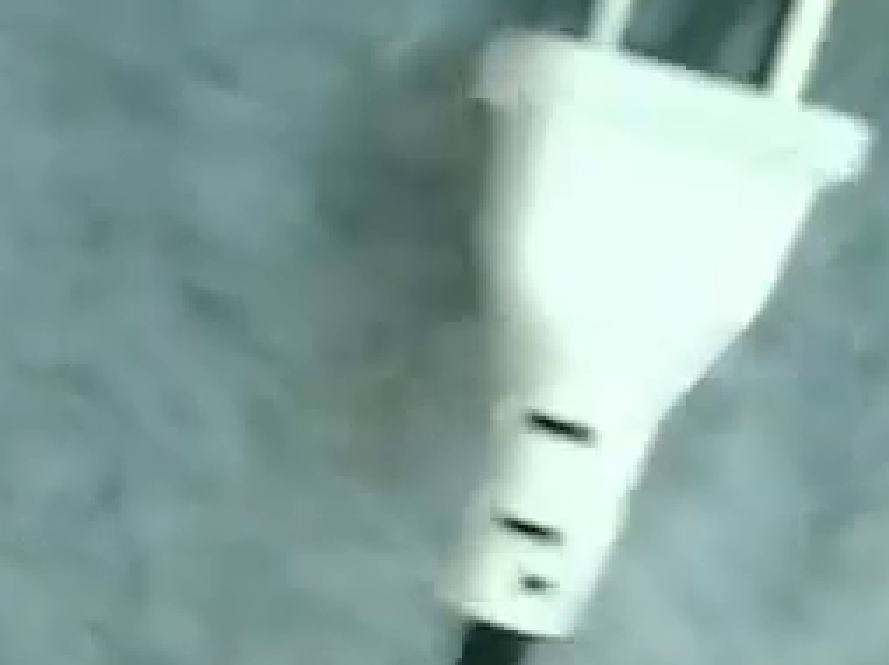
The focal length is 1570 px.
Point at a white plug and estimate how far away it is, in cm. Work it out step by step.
Location: (652, 183)
Edges: (496, 141), (761, 304)
Size in the image = sqrt((761 - 496)**2 + (304 - 141)**2) = 311 px
Physical size ~ 2.2 cm
Depth = focal length * physical size / size in the image = 1570 * 2.2 / 311 = 11.1 cm
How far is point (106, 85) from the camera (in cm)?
11.2
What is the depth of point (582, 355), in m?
0.11
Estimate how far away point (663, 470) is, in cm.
12.5
